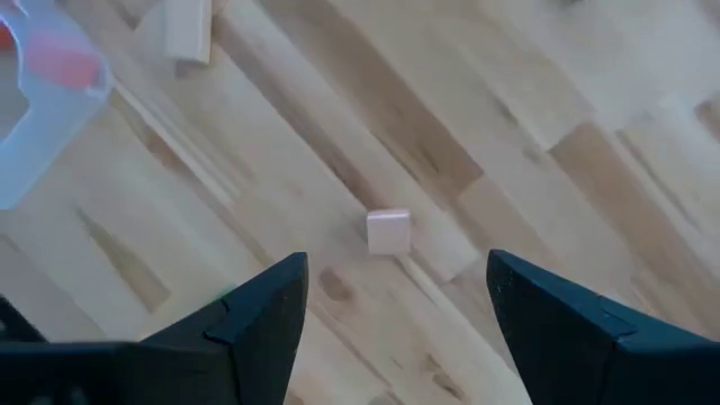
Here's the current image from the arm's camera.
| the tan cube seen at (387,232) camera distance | 0.267 m |
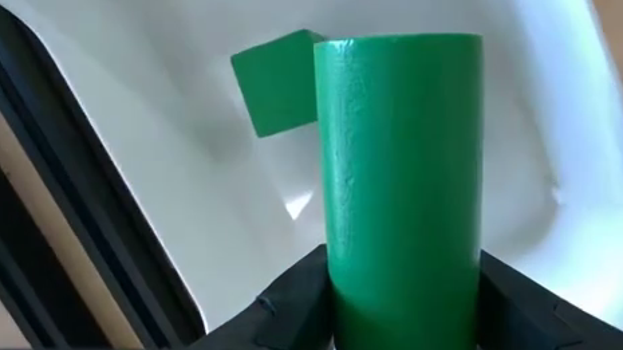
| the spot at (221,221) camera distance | 0.188 m |
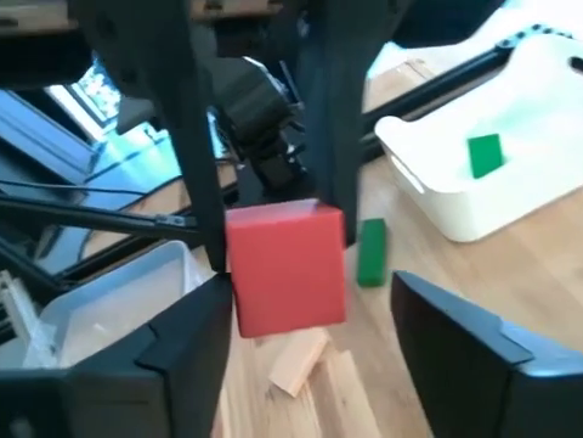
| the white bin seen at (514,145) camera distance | 0.425 m |
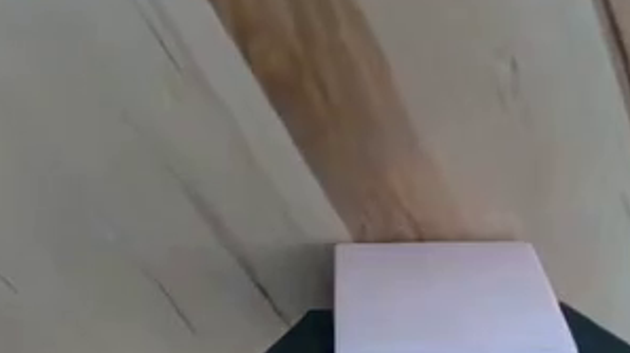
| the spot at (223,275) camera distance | 0.110 m |
